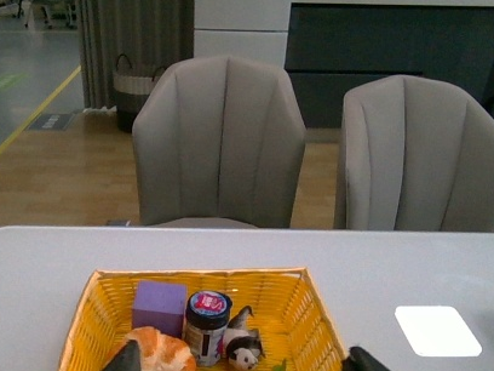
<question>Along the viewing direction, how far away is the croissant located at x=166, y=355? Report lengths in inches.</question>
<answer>Around 19.9 inches</answer>
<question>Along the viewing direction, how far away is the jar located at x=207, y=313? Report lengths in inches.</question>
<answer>Around 19.7 inches</answer>
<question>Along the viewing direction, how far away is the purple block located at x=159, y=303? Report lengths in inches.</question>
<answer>Around 21.3 inches</answer>
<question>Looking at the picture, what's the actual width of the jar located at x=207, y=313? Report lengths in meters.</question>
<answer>Around 0.041 meters</answer>
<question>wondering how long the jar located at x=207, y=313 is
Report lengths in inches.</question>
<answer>Around 3.3 inches</answer>
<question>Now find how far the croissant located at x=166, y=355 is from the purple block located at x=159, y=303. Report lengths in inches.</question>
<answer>Around 2.5 inches</answer>
